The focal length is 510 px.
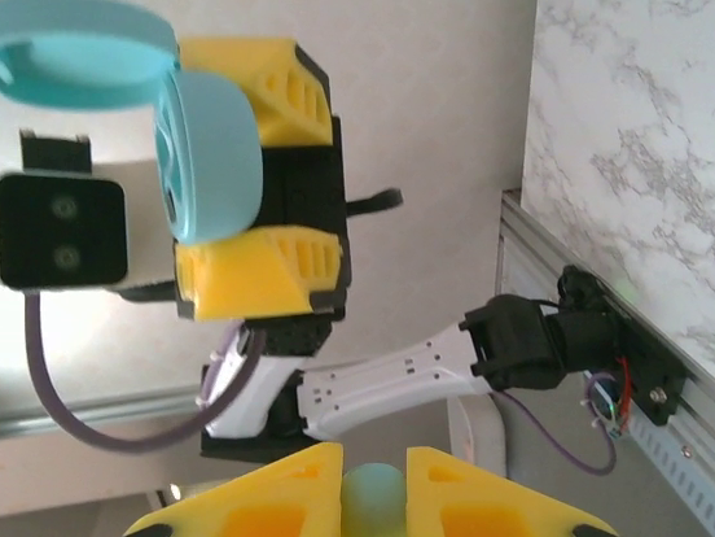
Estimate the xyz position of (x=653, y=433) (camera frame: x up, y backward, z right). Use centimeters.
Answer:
(-15.6, -46.8, 27.9)

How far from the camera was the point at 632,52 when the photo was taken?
17.10 inches

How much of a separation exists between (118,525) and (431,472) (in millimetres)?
3632

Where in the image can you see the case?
(210, 173)

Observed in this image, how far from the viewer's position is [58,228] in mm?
183

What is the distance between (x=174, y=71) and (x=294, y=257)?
59 millimetres

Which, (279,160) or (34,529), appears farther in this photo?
(34,529)

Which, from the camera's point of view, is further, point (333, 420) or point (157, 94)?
point (333, 420)

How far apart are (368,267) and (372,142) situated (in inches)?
7.71

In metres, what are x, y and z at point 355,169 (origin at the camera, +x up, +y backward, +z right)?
(0.139, -0.719, -0.002)

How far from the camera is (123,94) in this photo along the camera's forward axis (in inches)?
4.83

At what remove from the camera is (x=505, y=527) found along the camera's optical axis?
0.070m

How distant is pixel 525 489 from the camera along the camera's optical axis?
0.072 m

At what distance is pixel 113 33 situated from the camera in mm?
99

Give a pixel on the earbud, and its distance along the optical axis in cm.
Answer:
(374, 510), 8.5 cm

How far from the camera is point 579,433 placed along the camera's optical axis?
62.2cm

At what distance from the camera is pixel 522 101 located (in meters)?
0.712

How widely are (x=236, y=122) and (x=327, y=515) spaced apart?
0.263 feet
